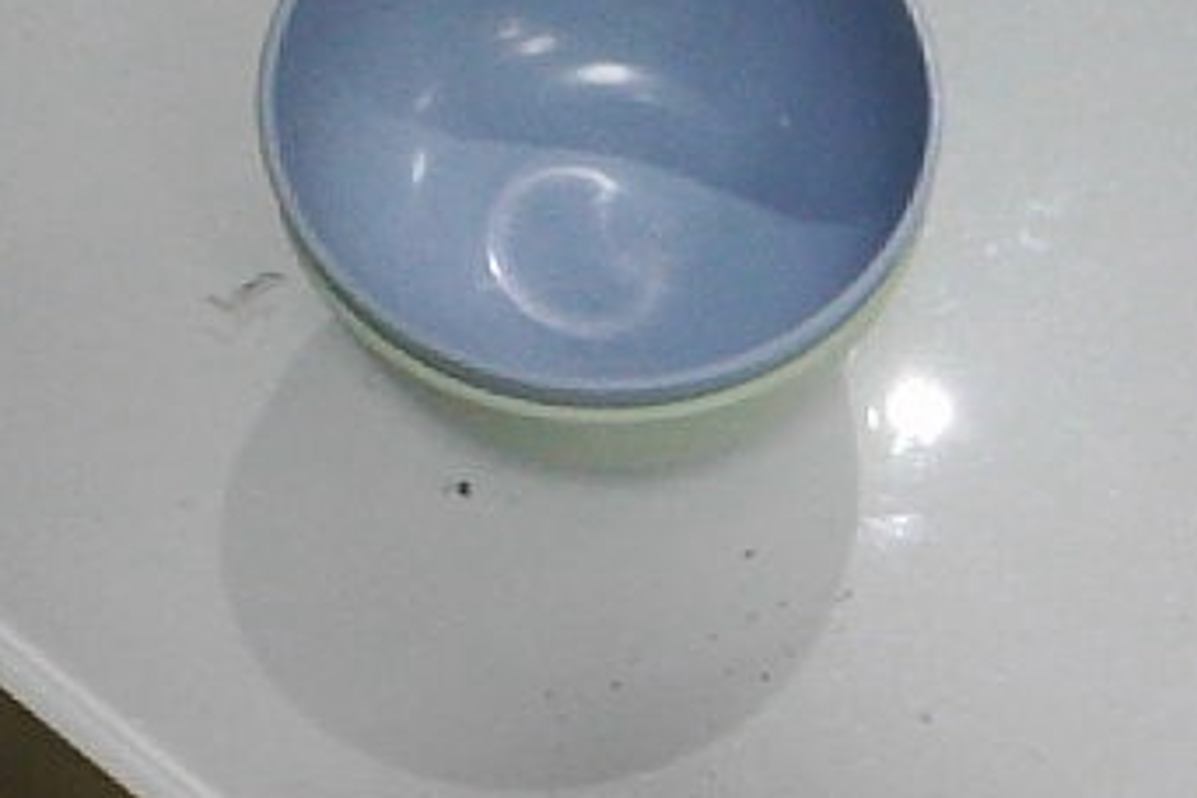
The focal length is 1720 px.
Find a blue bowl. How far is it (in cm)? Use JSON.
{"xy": [600, 110], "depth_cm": 39.9}
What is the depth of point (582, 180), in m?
0.399
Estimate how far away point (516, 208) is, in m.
0.396
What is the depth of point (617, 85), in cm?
39.9
